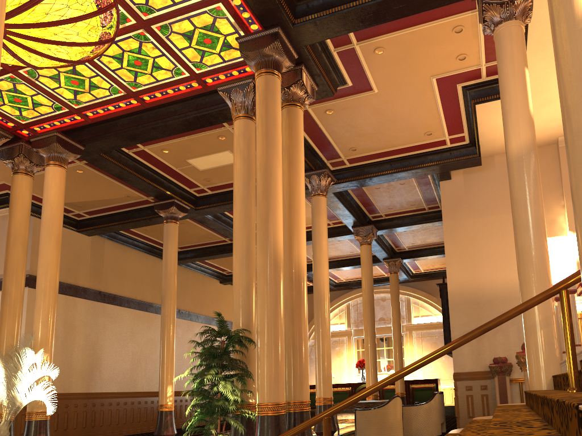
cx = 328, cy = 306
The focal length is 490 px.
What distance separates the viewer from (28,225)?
933 centimetres

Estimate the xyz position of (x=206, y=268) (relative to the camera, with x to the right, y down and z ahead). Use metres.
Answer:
(-4.96, -1.50, 19.69)

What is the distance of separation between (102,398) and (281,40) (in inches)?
461

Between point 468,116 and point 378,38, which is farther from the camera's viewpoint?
point 468,116

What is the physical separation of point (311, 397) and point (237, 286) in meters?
14.1

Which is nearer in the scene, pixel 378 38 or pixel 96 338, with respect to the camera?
pixel 378 38

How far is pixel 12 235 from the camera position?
909 centimetres

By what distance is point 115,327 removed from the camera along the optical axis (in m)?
15.3

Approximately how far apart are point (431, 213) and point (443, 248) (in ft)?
12.7

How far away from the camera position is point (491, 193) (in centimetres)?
1142

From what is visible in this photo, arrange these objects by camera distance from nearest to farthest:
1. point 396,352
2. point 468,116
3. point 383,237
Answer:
1. point 468,116
2. point 383,237
3. point 396,352

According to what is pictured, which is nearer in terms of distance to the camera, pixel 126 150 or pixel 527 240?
pixel 527 240

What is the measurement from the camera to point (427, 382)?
756 inches

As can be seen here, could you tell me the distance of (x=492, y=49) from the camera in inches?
305

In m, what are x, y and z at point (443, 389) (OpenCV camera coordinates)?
(5.04, 3.67, 21.80)

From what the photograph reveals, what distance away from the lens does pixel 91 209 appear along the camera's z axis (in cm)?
1336

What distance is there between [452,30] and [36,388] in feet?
27.8

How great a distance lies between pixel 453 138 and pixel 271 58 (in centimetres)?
501

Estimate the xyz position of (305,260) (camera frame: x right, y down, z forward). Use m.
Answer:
(-0.37, -0.66, 7.20)

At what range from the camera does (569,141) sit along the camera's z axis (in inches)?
63.3

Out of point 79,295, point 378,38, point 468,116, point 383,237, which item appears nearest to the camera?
point 378,38

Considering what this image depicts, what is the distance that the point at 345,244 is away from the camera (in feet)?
57.9

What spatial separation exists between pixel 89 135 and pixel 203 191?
137 inches
